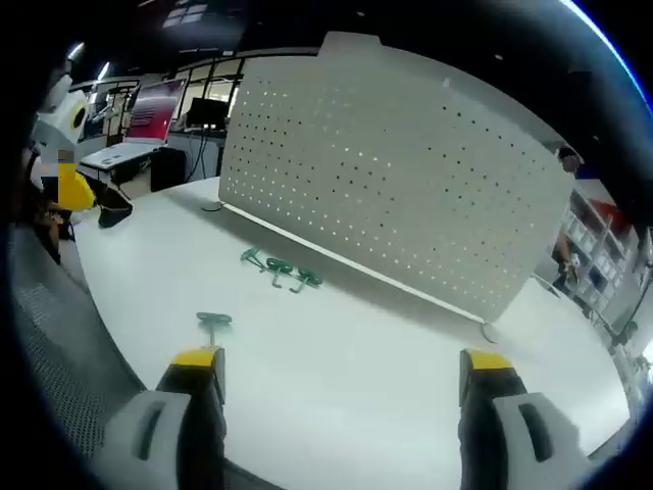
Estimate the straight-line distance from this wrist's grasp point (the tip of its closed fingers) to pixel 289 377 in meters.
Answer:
0.123

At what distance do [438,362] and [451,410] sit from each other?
8.1cm

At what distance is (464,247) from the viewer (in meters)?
0.336

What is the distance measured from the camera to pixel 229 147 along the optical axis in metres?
0.423

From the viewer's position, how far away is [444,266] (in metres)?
0.364

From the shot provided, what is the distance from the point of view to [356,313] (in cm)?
31.2

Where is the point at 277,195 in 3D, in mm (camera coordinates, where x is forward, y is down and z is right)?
(428, -116, -131)

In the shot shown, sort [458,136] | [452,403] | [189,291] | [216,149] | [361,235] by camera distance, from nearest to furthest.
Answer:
[452,403] → [189,291] → [458,136] → [361,235] → [216,149]

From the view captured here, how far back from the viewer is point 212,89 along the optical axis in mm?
3137

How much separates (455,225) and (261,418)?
382mm

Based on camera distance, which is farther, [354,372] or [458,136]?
[458,136]

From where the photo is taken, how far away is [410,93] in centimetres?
26.7

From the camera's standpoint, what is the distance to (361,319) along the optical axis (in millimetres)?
305

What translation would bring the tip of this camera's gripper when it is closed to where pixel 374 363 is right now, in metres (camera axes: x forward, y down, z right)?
(0.113, 0.086, 0.033)

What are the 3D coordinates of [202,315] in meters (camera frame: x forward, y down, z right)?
(0.215, 0.079, -0.167)

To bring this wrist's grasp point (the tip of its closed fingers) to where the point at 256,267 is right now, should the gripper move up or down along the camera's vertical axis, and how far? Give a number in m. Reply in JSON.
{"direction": "up", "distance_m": 0.027}

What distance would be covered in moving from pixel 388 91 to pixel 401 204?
0.655 ft

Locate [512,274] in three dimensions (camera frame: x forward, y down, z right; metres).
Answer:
(0.315, 0.045, 0.333)

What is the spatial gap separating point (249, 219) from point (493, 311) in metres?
0.575

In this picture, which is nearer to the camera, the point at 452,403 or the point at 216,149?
the point at 452,403

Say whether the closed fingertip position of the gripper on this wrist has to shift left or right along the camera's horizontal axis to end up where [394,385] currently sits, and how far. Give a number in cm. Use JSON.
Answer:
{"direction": "right", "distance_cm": 5.5}

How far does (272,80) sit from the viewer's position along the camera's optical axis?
1.064 ft

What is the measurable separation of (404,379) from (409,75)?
0.451 metres

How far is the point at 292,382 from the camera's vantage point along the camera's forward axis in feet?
0.630

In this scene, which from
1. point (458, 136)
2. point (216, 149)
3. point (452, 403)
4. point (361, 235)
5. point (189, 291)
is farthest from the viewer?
point (216, 149)

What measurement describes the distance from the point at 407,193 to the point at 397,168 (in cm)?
4.4
